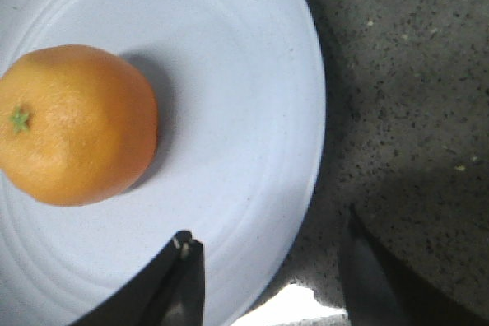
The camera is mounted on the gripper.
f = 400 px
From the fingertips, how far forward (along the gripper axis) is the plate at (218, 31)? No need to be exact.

12 centimetres.

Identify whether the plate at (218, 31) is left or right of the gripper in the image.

Left.

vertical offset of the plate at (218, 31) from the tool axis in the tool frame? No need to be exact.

Up by 5 centimetres.

